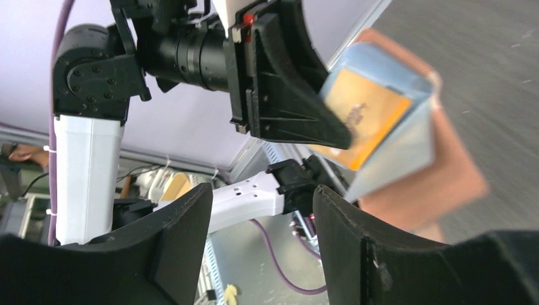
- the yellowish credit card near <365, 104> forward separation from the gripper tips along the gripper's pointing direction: 2.9 in
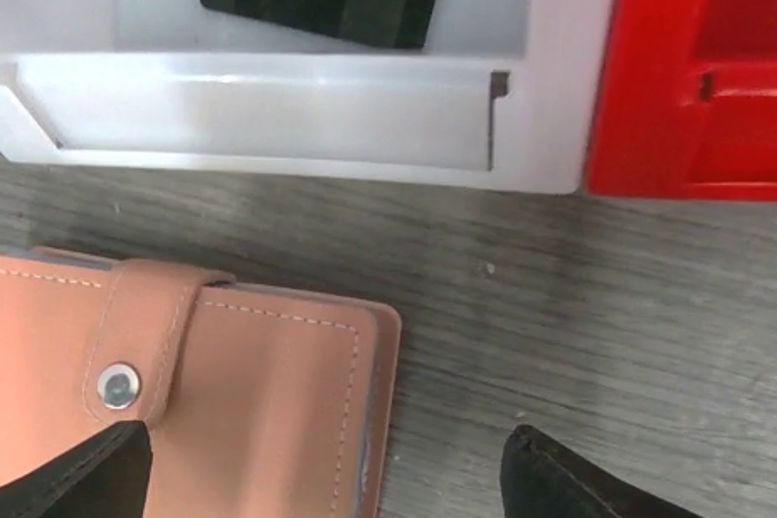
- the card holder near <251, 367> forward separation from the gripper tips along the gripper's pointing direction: 0.5 in
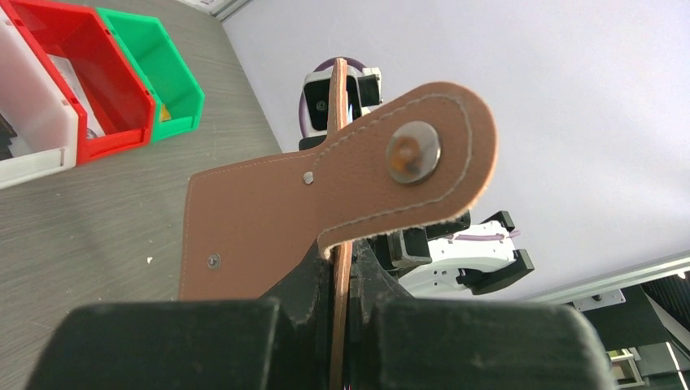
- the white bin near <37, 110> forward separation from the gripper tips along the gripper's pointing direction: 9.0 in
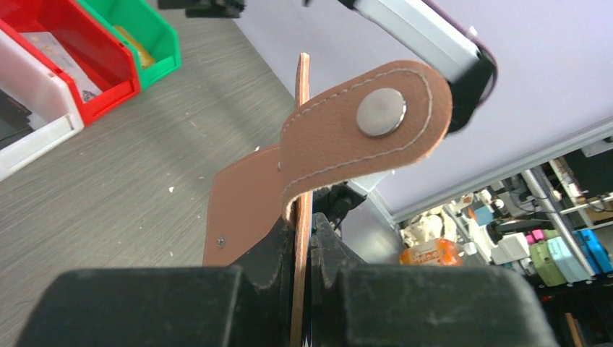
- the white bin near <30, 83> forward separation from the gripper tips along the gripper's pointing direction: 9.8 in
